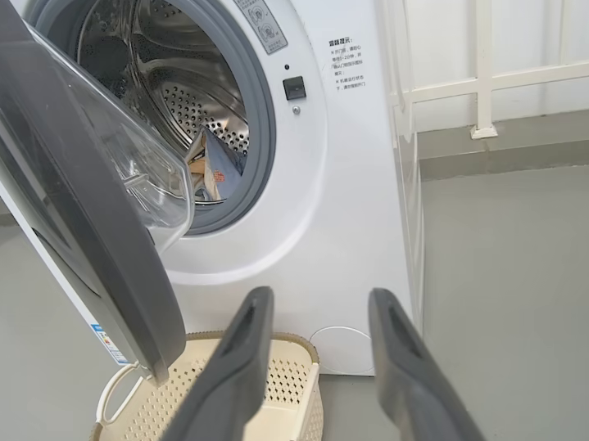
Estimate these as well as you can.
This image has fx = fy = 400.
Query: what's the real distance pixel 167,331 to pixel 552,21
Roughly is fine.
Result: Somewhere around 102 cm.
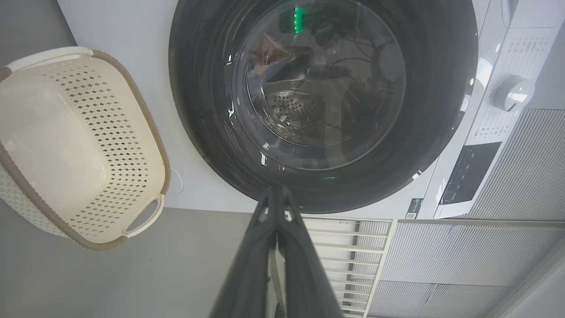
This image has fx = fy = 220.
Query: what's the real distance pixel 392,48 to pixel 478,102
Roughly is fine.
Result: Somewhere around 16 cm.
